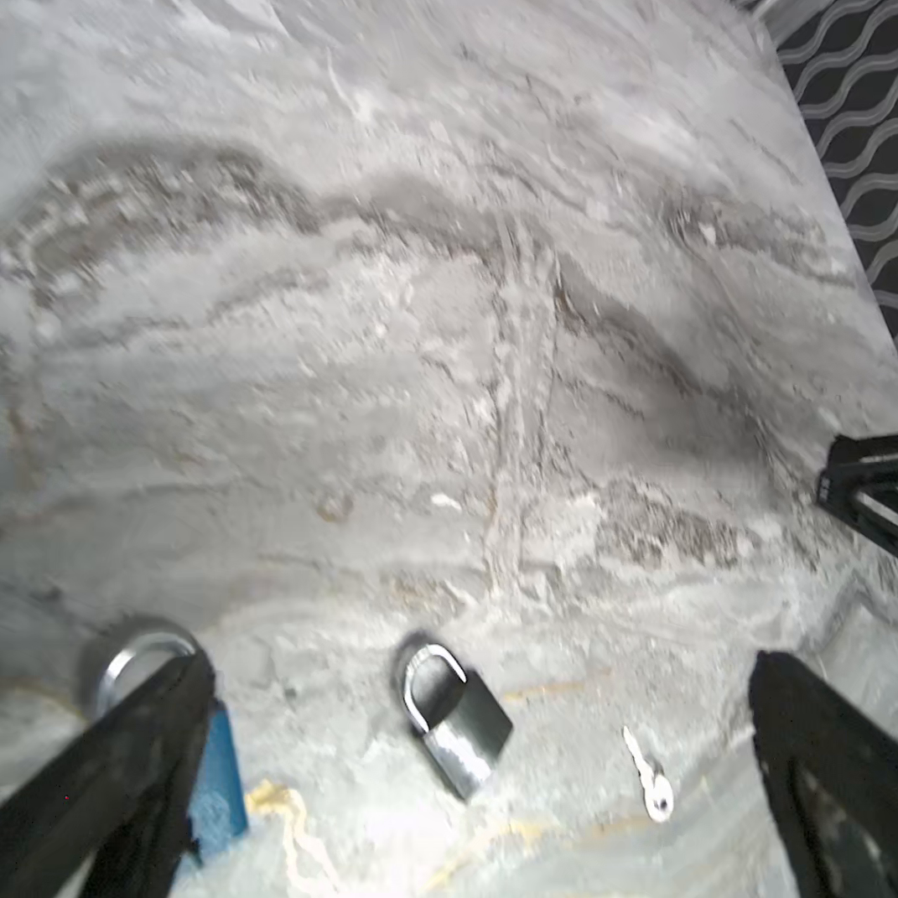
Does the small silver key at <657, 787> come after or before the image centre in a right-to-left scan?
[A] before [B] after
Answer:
[A]
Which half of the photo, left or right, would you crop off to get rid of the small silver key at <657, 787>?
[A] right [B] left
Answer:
[A]
